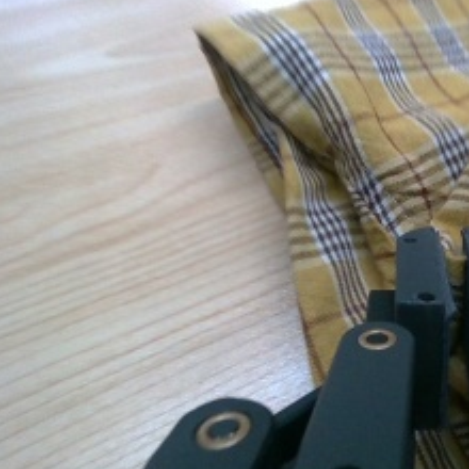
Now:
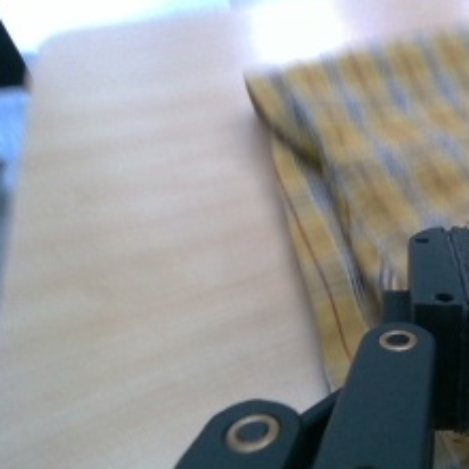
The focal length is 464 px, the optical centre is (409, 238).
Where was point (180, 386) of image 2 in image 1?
out of view
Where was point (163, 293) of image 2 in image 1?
out of view
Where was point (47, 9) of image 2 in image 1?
out of view
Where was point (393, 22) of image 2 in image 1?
out of view
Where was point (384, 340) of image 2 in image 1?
on the gripper
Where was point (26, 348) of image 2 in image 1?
out of view
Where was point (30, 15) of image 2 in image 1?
out of view
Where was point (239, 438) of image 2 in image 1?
on the gripper
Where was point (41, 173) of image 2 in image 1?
out of view
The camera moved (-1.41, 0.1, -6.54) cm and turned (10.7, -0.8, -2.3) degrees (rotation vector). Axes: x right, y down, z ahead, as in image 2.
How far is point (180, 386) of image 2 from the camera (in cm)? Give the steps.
In image 1: out of view, so can't triangulate
Depth ≈ 16.5 cm
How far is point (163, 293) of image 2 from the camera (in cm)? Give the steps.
In image 1: out of view, so can't triangulate
Depth ≈ 19.0 cm
